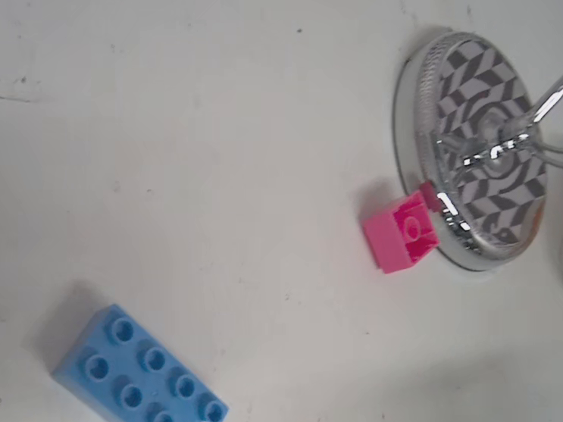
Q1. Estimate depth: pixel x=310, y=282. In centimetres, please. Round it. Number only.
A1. 28

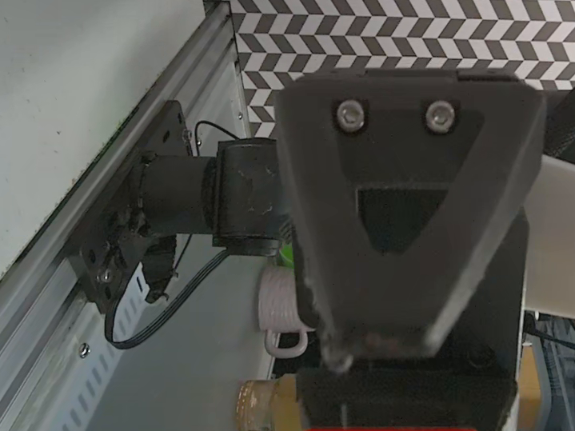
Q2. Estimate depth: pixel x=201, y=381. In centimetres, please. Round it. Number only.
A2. 65

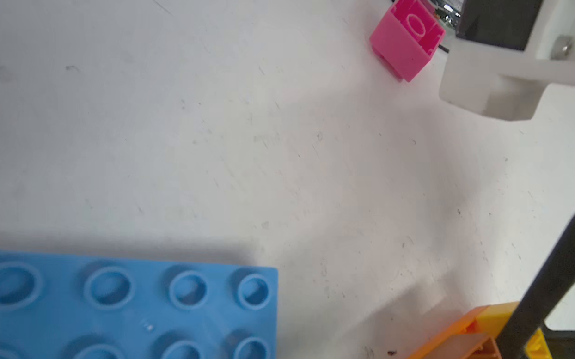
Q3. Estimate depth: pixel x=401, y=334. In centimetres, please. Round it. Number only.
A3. 12

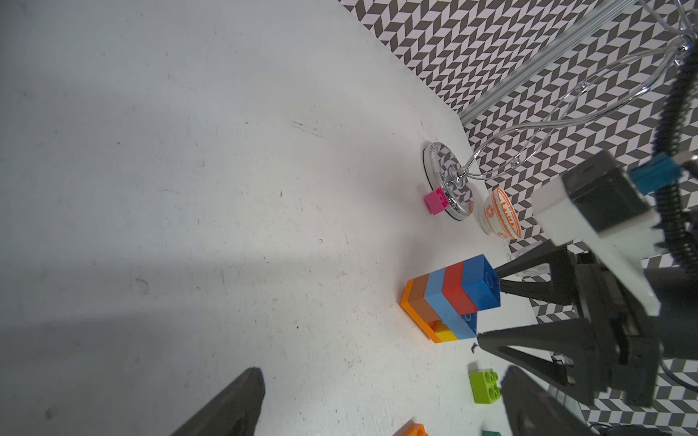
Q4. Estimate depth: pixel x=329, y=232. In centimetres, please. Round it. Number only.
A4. 22

